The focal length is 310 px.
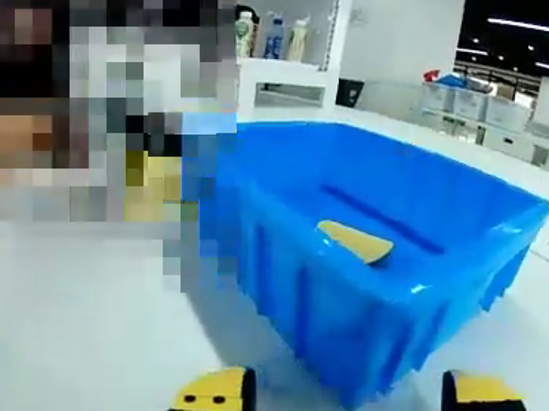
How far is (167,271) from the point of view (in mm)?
199

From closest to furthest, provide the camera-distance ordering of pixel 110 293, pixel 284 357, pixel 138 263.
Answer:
pixel 284 357
pixel 110 293
pixel 138 263

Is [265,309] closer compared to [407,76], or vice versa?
[265,309]

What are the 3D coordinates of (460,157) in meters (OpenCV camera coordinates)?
(0.381, -0.107, 0.562)

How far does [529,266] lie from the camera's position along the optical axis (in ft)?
0.653

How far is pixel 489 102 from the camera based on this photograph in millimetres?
1918

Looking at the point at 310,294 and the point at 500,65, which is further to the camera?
the point at 500,65

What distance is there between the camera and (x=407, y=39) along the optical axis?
7.787 feet

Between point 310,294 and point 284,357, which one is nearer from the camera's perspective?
point 310,294

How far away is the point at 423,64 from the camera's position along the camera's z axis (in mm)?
2576

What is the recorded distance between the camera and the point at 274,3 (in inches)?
47.94

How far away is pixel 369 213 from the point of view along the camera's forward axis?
0.275 m

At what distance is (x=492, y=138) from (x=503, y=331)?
231.2cm

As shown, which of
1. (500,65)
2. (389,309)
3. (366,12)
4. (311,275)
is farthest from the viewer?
(500,65)

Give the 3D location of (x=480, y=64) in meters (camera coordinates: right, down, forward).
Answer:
(3.418, -2.616, 4.227)

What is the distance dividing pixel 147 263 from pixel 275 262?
12.1cm

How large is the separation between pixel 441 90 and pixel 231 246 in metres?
2.653

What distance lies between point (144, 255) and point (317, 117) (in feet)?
2.426

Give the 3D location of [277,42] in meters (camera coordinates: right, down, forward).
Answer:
(-0.025, -0.702, 1.228)

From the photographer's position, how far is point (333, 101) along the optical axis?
115.9 centimetres

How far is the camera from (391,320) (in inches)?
2.99

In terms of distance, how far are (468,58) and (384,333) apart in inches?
235.24

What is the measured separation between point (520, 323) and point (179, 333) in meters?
0.205
